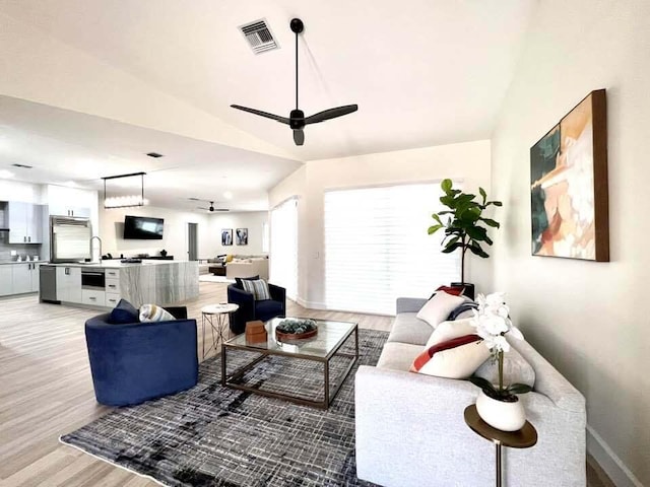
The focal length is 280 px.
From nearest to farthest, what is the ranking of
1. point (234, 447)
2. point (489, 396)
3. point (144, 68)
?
point (489, 396), point (234, 447), point (144, 68)

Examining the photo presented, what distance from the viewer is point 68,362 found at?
124 inches

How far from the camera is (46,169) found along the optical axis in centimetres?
579

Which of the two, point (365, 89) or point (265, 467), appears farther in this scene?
point (365, 89)

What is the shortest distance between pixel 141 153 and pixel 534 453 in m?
5.64

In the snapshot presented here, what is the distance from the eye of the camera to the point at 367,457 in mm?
1498

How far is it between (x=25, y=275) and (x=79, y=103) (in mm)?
6461

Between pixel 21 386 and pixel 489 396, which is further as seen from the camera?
pixel 21 386

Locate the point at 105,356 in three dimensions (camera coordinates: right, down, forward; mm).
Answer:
(-1760, 907, 2268)

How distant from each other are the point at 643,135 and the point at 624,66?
0.40 metres

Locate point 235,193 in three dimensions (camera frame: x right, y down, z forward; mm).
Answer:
(-2683, -1500, 8453)

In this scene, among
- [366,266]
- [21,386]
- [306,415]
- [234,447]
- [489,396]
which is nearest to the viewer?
[489,396]

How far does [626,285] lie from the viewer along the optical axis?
142 centimetres

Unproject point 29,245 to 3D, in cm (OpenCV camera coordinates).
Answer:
(-756, 4, 726)

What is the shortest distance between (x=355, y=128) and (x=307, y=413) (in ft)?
11.9

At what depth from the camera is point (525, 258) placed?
2.83m

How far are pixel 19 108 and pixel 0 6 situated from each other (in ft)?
2.79

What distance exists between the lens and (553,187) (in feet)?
6.85

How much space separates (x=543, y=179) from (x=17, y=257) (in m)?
10.6

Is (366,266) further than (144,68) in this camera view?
Yes

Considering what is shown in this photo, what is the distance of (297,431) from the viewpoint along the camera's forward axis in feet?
6.49

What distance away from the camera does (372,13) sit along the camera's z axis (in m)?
2.40

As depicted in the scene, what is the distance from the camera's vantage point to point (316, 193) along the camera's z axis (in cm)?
551
